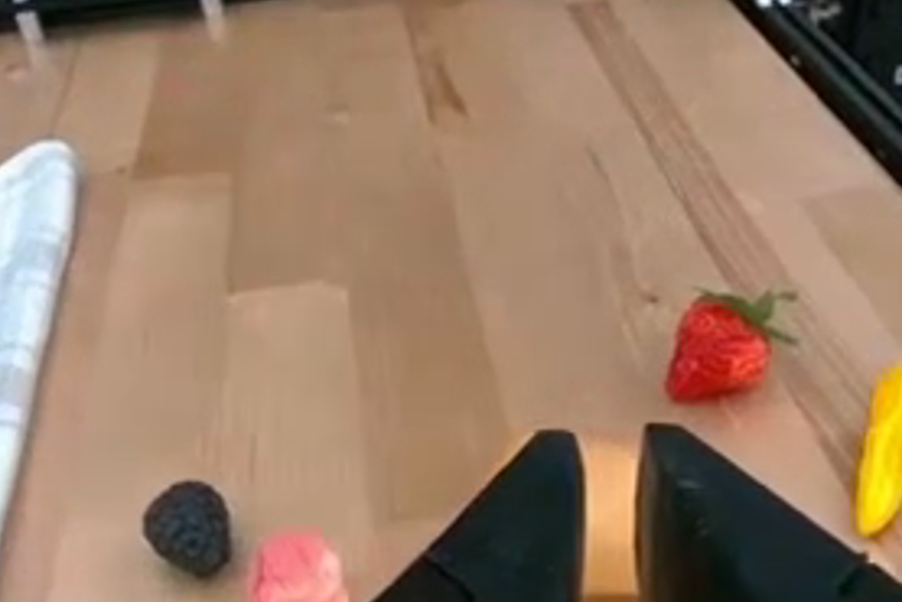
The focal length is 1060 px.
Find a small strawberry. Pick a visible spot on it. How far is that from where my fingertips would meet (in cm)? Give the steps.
Where the fingertips would meet: at (612, 485), depth ≈ 11.0 cm
Small strawberry: at (724, 327), depth ≈ 33.5 cm
Ahead = object depth - fingertip depth = 33.5 - 11.0 = 22.5 cm
Right of the fingertips ≈ 5.6 cm
Down from the fingertips ≈ -1.1 cm
Distance = sqrt(ahead^2 + right^2 + down^2) = sqrt(22.5^2 + 5.6^2 + (-1.1)^2) = 23.2 cm
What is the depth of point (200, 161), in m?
0.495
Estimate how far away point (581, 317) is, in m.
0.386
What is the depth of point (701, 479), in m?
0.091
